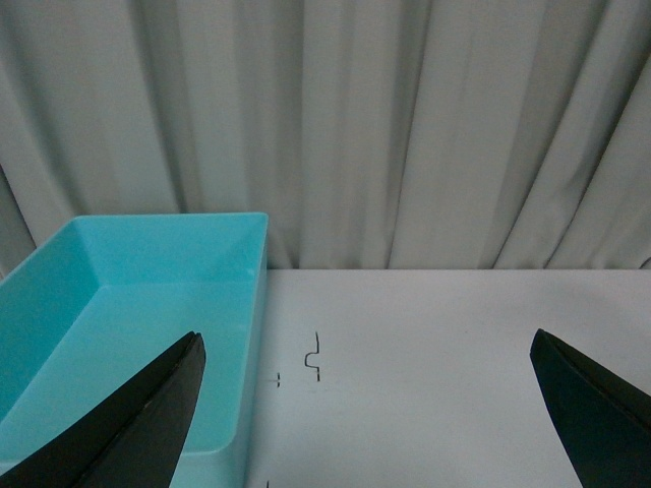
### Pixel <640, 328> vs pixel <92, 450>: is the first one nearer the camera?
Nope.

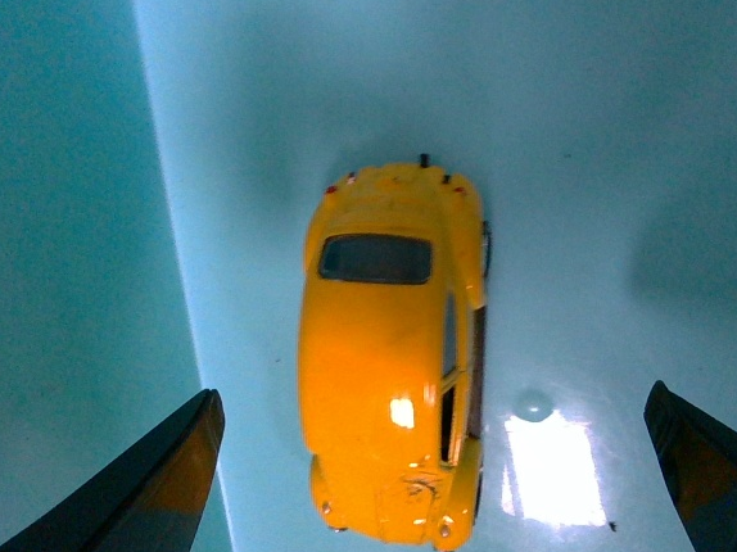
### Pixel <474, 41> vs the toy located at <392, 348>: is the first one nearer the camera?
Nope.

